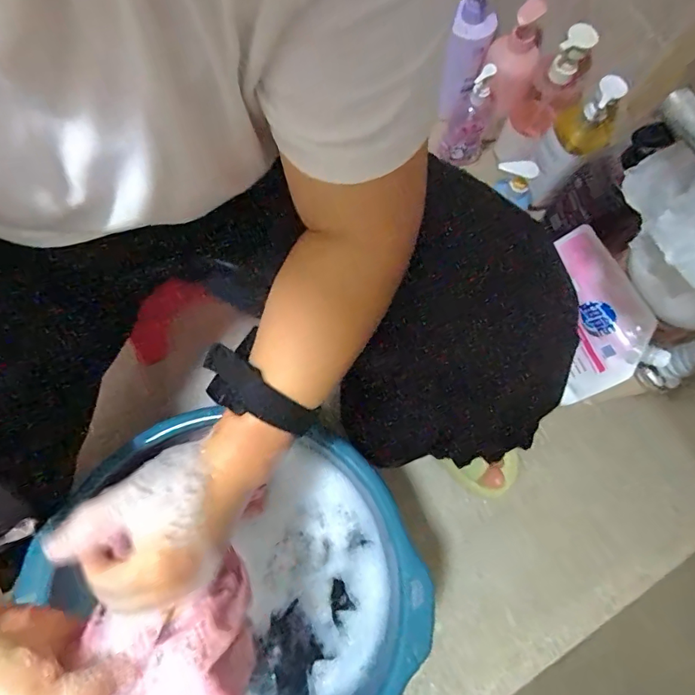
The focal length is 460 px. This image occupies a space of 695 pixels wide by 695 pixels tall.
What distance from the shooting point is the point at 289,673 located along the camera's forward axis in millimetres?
495

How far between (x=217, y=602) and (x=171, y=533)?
87mm

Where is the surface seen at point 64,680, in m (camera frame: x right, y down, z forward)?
(-0.167, 0.197, 0.272)

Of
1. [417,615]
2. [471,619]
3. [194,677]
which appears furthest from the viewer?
[471,619]

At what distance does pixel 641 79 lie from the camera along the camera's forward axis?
577 mm

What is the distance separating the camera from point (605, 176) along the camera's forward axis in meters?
0.67

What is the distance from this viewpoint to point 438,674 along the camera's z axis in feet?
2.10

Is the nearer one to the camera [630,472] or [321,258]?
[321,258]

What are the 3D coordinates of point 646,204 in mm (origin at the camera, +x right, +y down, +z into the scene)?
(233, -112, 358)

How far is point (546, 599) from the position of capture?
672 mm

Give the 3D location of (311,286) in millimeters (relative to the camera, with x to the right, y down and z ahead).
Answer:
(-24, -41, 310)

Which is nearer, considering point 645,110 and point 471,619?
point 645,110

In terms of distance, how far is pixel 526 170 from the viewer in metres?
0.71

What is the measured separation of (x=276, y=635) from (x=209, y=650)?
227 mm

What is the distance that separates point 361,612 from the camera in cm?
50.4

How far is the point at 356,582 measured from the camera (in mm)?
521

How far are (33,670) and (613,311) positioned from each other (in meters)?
0.63

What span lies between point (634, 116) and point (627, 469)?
0.50m

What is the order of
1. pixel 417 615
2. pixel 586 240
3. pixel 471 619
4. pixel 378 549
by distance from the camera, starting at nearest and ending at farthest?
pixel 417 615 < pixel 378 549 < pixel 586 240 < pixel 471 619

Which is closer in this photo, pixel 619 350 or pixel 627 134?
pixel 619 350

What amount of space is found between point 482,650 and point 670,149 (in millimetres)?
651

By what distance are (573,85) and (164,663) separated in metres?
0.87

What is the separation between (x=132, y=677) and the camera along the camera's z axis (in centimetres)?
29.5
